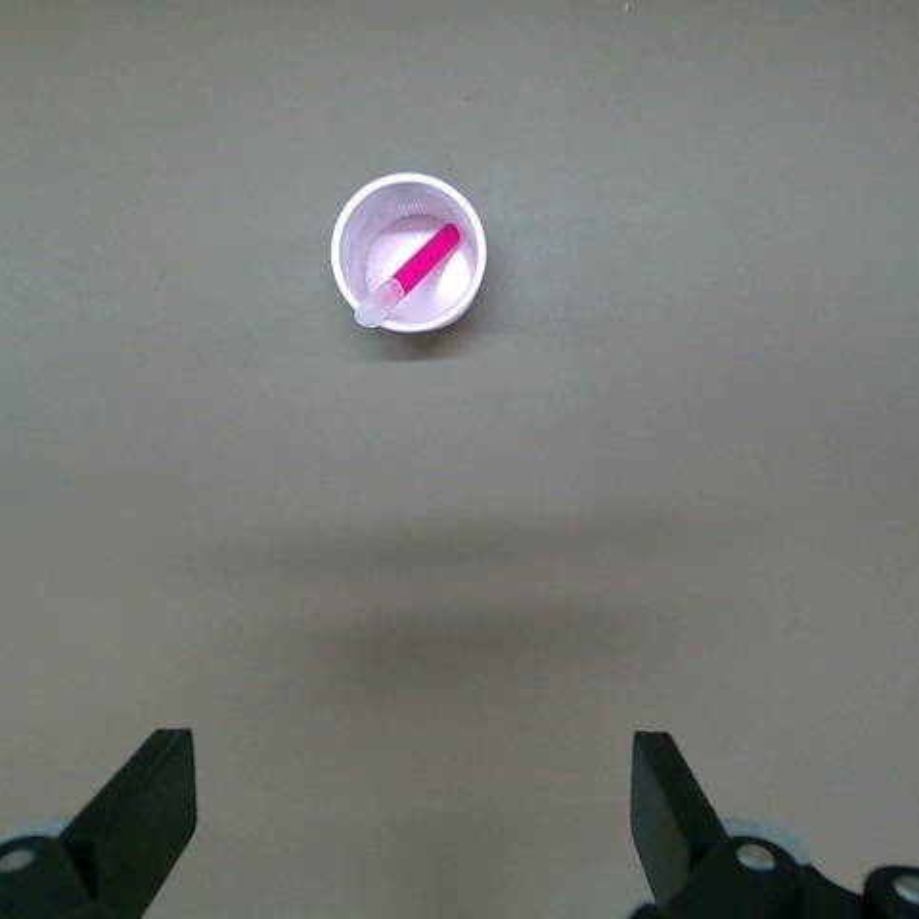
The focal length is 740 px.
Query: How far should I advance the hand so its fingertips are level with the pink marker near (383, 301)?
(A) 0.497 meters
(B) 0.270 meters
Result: (B) 0.270 meters
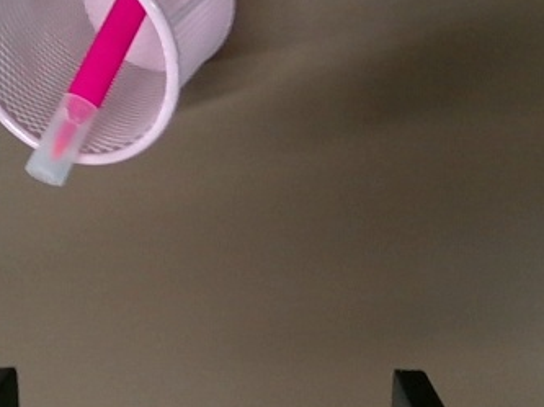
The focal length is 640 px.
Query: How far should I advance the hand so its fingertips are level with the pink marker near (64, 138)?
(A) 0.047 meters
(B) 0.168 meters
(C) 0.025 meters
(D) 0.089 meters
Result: (D) 0.089 meters
